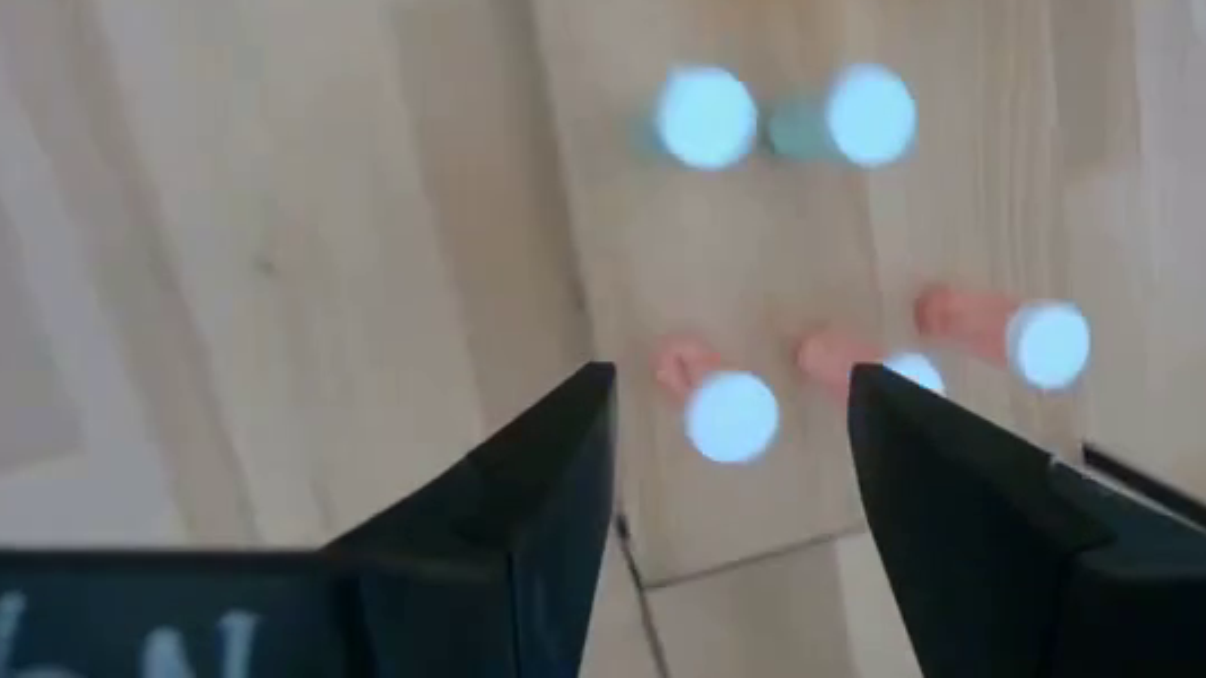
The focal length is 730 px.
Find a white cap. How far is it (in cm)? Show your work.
Location: (735, 416)
Edge pixels: (685, 416), (778, 416)
Size in the image = 778 - 685 = 93 px
Physical size ~ 2.8 cm
Depth = focal length * physical size / size in the image = 730 * 2.8 / 93 = 22.0 cm
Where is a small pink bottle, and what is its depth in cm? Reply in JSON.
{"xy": [1030, 337], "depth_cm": 22.7}
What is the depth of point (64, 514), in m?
0.271
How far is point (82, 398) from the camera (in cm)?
26.7
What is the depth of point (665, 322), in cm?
26.4
